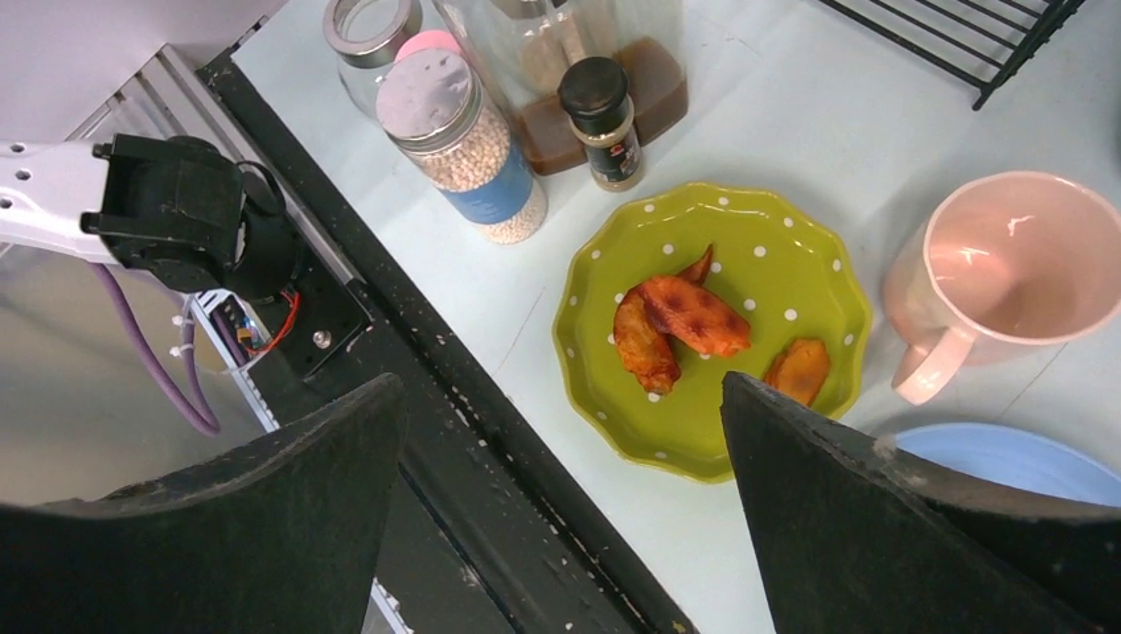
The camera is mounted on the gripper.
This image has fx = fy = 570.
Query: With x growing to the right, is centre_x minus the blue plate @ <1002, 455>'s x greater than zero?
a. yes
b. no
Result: b.
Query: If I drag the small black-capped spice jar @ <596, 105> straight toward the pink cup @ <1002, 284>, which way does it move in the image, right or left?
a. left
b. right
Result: b.
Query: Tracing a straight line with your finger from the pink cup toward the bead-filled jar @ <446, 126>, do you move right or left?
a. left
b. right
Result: a.
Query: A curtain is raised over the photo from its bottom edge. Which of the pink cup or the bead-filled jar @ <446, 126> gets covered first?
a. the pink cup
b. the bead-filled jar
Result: a.
